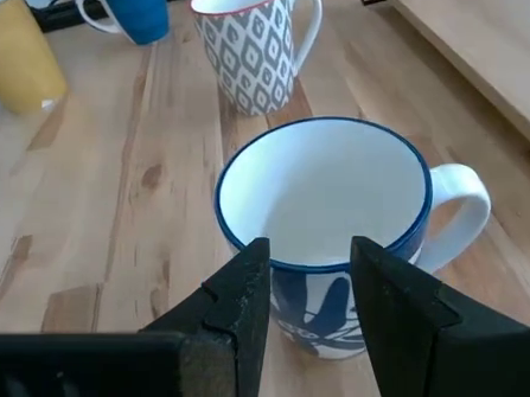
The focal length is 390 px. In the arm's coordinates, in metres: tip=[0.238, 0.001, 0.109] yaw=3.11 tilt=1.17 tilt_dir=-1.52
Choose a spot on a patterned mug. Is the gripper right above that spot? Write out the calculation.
Patterned mug: pixel (329, 181)
Spot straight below the gripper: (320, 289)
Offset right in the picture ≈ 0.008 m
Offset up in the picture ≈ 0.071 m
Picture right, in the arm's axes = (cos(yaw), sin(yaw)) = (cos(3.11), sin(3.11)) = (-1.000, 0.032)
Picture up, in the arm's axes = (-sin(yaw), cos(yaw)) = (-0.032, -1.000)
Move = offset right × picture right + offset up × picture up = 0.008 × (-1.000, 0.032) + 0.071 × (-0.032, -1.000) = (-0.010, -0.071) m
Target = tip + move = (0.238, 0.001) + (-0.010, -0.071) = (0.228, -0.070) m
Length of the move = √((-0.010)² + (-0.071)²) = 0.072 m
Lined up (within 0.02 m)? 0.072 ≥ 0.02, so no
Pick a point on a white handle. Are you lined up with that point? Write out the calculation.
White handle: pixel (457, 184)
Spot straight below the gripper: (320, 289)
Offset right in the picture ≈ 0.057 m
Offset up in the picture ≈ 0.045 m
Picture right, in the arm's axes = (cos(yaw), sin(yaw)) = (cos(3.11), sin(3.11)) = (-1.000, 0.032)
Picture up, in the arm's axes = (-sin(yaw), cos(yaw)) = (-0.032, -1.000)
Move = offset right × picture right + offset up × picture up = 0.057 × (-1.000, 0.032) + 0.045 × (-0.032, -1.000) = (-0.058, -0.043) m
Target = tip + move = (0.238, 0.001) + (-0.058, -0.043) = (0.180, -0.042) m
Length of the move = √((-0.058)² + (-0.043)²) = 0.072 m
Lined up (within 0.02 m)? 0.072 ≥ 0.02, so no
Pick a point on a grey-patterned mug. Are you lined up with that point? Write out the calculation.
Grey-patterned mug: pixel (249, 79)
Spot straight below the gripper: (320, 289)
Offset right in the picture ≈ -0.049 m
Offset up in the picture ≈ 0.244 m
Picture right, in the arm's axes = (cos(yaw), sin(yaw)) = (cos(3.11), sin(3.11)) = (-1.000, 0.032)
Picture up, in the arm's axes = (-sin(yaw), cos(yaw)) = (-0.032, -1.000)
Move = offset right × picture right + offset up × picture up = -0.049 × (-1.000, 0.032) + 0.244 × (-0.032, -1.000) = (0.041, -0.246) m
Target = tip + move = (0.238, 0.001) + (0.041, -0.246) = (0.279, -0.245) m
Length of the move = √(0.041² + (-0.246)²) = 0.249 m
Lined up (within 0.02 m)? 0.249 ≥ 0.02, so no
